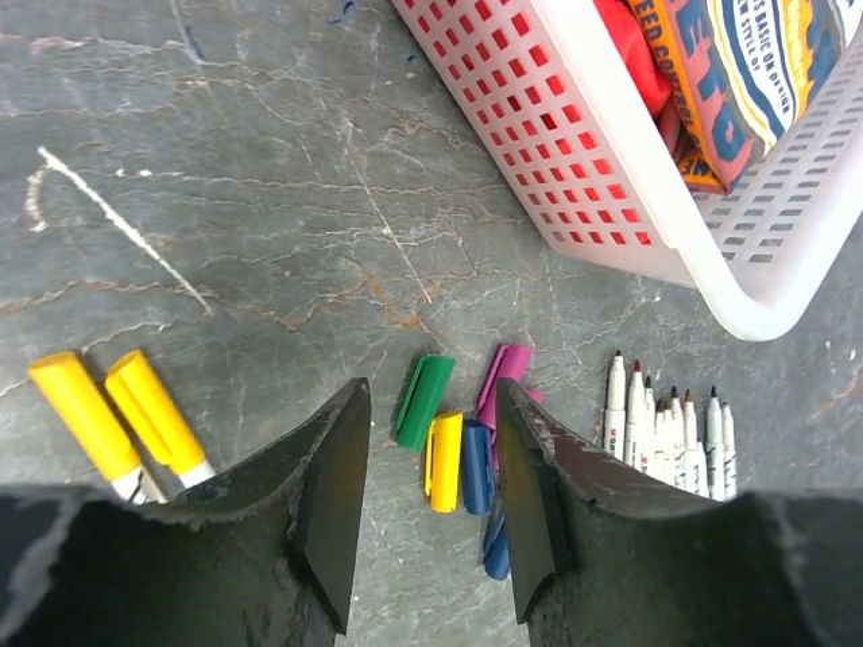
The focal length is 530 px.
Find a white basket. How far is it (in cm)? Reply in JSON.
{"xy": [531, 68], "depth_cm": 16.9}
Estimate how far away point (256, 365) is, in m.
0.19
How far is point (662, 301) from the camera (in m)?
0.31
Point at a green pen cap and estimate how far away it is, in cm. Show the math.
Location: (426, 387)
Opposite edges: (405, 446), (438, 356)
Size in pixels = √((438 - 405)² + (446 - 356)²) = 96 px
Physical size ≈ 3.9 cm
Depth = focal length · physical size / size in pixels = 530 · 3.9 / 96 = 21.5 cm
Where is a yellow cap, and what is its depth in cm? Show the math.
Location: (58, 374)
Opposite edges: (47, 356), (125, 474)
Size in pixels = √((125 - 47)² + (474 - 356)²) = 141 px
Physical size ≈ 4.2 cm
Depth = focal length · physical size / size in pixels = 530 · 4.2 / 141 = 15.8 cm
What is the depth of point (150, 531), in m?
0.04
